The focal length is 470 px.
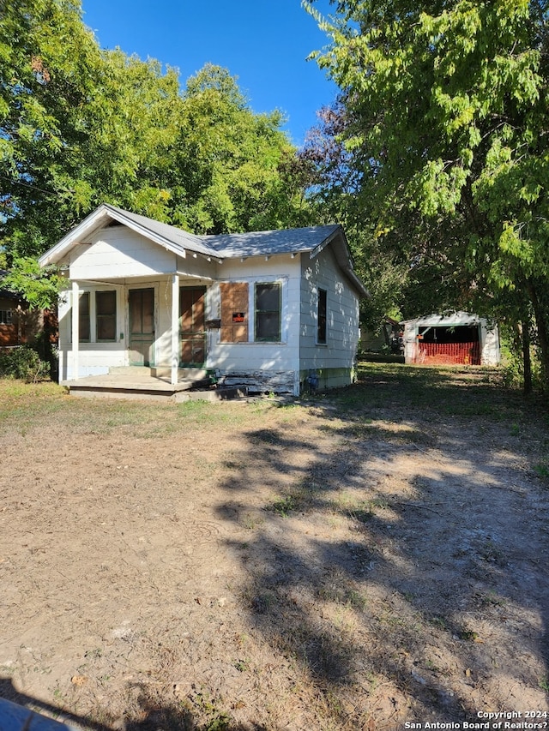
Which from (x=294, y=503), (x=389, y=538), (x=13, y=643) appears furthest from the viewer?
(x=294, y=503)

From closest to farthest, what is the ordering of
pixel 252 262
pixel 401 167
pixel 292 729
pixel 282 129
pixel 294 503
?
pixel 292 729, pixel 294 503, pixel 401 167, pixel 252 262, pixel 282 129

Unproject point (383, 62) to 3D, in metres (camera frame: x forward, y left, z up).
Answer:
(6.73, -1.57, 4.40)

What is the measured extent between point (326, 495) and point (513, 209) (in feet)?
18.2

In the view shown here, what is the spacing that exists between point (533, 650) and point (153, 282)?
39.8ft

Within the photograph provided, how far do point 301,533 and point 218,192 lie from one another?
16.3m

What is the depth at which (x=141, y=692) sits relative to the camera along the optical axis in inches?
82.8

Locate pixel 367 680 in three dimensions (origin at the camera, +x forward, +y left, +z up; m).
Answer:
(2.17, -0.43, -1.48)

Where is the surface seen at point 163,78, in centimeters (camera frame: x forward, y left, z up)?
(2252, 538, 1391)

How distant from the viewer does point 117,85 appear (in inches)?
535

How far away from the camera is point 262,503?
439 centimetres

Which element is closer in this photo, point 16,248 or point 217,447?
point 217,447

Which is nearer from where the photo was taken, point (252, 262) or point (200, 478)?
point (200, 478)

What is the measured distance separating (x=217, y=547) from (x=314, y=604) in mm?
985

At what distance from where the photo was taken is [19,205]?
46.4 feet

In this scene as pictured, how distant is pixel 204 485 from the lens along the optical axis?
192 inches

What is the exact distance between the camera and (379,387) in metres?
14.5

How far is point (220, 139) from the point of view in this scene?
17781mm

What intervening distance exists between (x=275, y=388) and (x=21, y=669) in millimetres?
9410

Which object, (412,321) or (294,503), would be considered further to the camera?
(412,321)

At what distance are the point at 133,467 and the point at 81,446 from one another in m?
1.40

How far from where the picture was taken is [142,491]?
4684 millimetres

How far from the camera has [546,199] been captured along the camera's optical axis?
614cm
